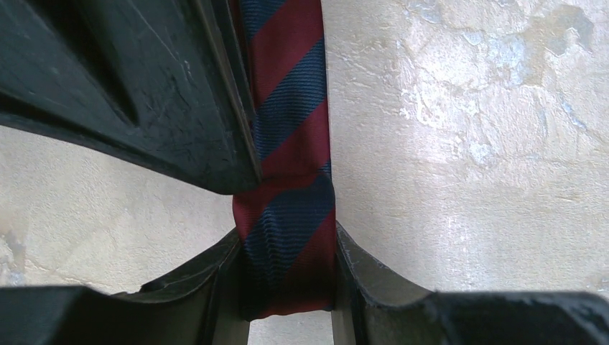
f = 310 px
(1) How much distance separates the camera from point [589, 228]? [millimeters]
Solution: It's 145mm away.
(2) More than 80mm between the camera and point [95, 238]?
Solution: Yes
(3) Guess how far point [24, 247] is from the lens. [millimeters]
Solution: I'd say 168mm.
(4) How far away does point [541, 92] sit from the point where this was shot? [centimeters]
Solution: It's roughly 14.3cm from the lens.
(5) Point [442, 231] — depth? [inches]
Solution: 5.9in, roughly.
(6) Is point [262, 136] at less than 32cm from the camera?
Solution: Yes
